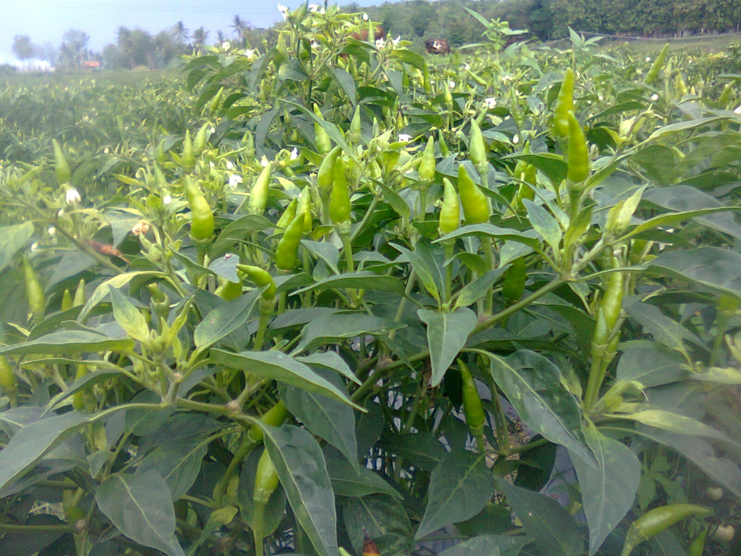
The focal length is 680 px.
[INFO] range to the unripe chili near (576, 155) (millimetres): 339
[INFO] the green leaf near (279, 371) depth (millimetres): 281
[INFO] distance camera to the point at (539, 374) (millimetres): 349
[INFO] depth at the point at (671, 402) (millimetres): 376
